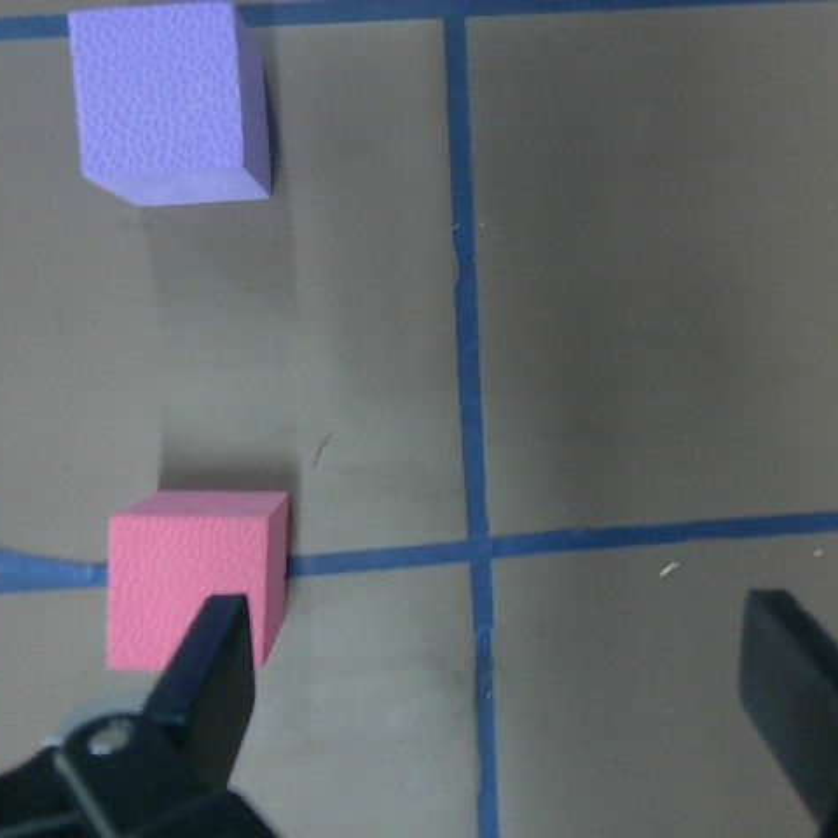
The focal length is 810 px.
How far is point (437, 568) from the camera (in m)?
0.363
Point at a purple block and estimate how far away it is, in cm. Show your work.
Position in the image: (168, 77)
Opposite edges: (78, 111), (264, 98)
Apparent size = sqrt((264 - 78)**2 + (111 - 98)**2) = 186 px
Physical size ~ 7.3 cm
Depth = focal length * physical size / apparent size = 810 * 7.3 / 186 = 31.8 cm
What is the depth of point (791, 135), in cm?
36.6
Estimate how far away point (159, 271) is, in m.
0.350
